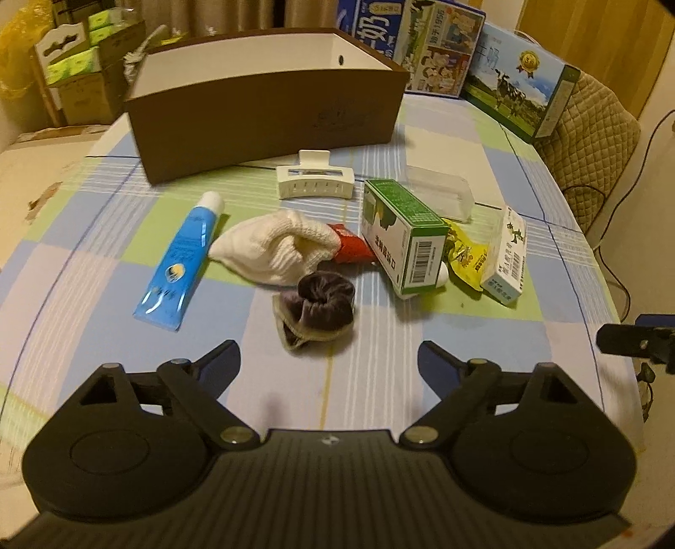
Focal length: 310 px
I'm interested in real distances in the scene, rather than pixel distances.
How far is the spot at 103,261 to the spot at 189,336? 13.8 cm.
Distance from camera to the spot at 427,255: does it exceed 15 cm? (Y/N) Y.
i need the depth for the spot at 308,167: 34.2 cm.
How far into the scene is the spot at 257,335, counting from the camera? 24.0 cm.
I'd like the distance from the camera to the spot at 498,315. 27.7 cm.
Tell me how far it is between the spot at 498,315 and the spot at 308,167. 25.6 cm.
